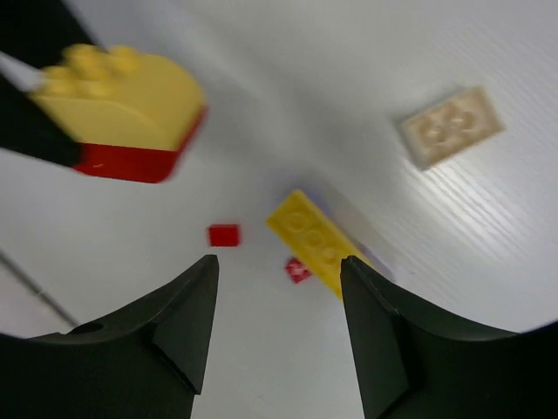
To bring the red brick at (x=123, y=161) to the cream brick at (x=452, y=127), is the motion to the right or to the left in the image?
A: right
B: left
A
Does the cream brick at (x=452, y=127) have a width larger than 2 cm?
A: No
B: Yes
B
Against the cream brick at (x=452, y=127), is the red brick at (x=123, y=161) farther from or nearer to the camera? Choose farther or closer.
A: farther
B: closer
B
